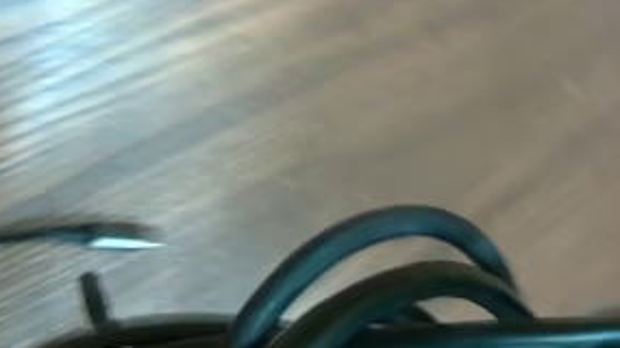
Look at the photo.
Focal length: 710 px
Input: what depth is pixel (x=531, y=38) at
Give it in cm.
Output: Around 36.6 cm
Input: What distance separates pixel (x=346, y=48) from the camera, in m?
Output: Around 0.323 m
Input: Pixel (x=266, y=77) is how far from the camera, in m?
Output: Around 0.308 m
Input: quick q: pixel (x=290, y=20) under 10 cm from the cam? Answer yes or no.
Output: No
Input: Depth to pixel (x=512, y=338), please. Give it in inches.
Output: Around 4.0 in
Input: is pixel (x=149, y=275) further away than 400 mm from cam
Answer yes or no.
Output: No
